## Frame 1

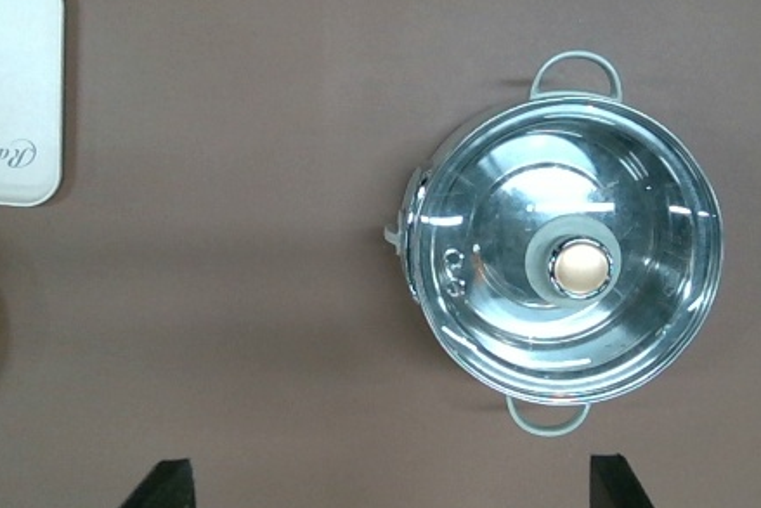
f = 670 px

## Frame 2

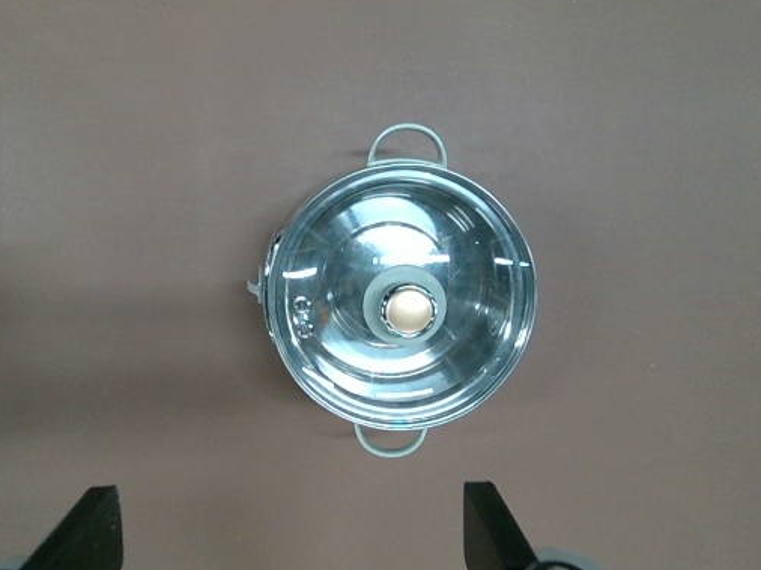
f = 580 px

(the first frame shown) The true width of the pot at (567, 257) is 244 millimetres.
